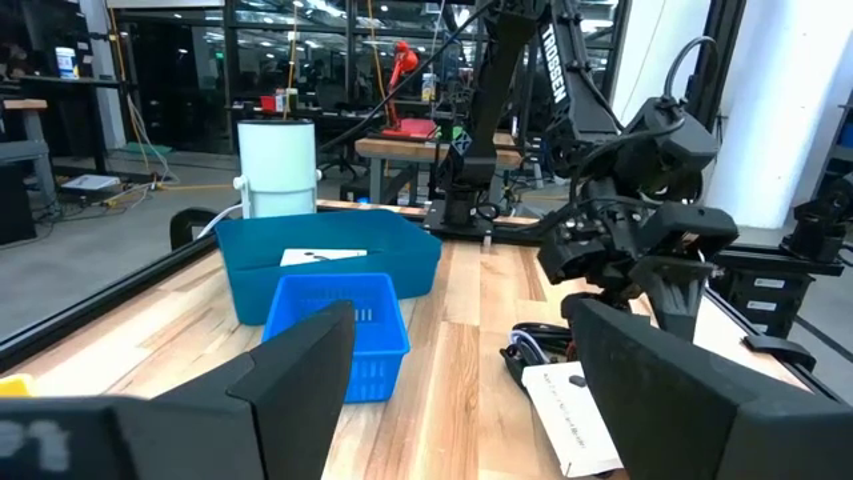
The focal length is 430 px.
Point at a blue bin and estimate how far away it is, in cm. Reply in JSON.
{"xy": [333, 234], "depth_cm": 65.3}
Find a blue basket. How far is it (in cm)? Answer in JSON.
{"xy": [307, 292], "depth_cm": 45.4}
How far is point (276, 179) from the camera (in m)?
0.605
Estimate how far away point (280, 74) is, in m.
4.234
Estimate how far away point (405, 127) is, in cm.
243.0
